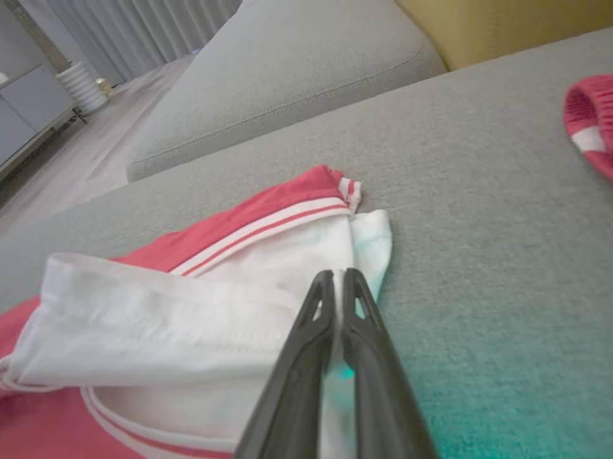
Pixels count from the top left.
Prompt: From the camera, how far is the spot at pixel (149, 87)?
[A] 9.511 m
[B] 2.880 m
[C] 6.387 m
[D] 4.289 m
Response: [B] 2.880 m

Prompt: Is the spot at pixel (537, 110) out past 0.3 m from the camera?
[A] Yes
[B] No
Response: [B] No

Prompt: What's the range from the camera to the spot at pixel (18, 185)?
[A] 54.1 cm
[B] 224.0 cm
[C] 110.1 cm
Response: [B] 224.0 cm

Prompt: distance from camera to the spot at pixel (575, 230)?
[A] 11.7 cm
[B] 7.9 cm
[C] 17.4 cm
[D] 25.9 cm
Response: [A] 11.7 cm

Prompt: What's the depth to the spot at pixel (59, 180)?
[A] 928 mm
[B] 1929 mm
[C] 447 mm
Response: [B] 1929 mm

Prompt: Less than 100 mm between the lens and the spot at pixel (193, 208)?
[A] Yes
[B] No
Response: [B] No

